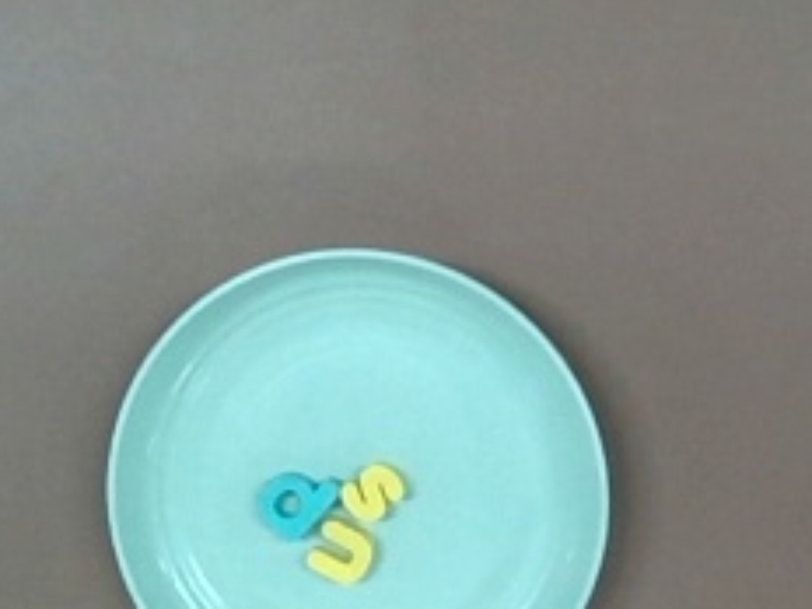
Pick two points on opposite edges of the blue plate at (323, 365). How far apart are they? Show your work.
Physical size ≈ 19.7 cm
Opposite edges: (110, 495), (607, 495)
Size in pixels = 607 - 110 = 497 px
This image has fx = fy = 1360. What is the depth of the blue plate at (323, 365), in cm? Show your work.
Distance = focal length · physical size / size in pixels = 1360 · 19.7 / 497 = 53.9 cm
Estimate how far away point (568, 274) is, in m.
0.543
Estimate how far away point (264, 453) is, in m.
0.553
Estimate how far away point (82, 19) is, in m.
0.535
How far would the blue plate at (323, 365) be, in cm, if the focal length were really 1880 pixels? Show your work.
Distance = focal length · physical size / size in pixels = 1880 · 19.7 / 497 = 74.5 cm
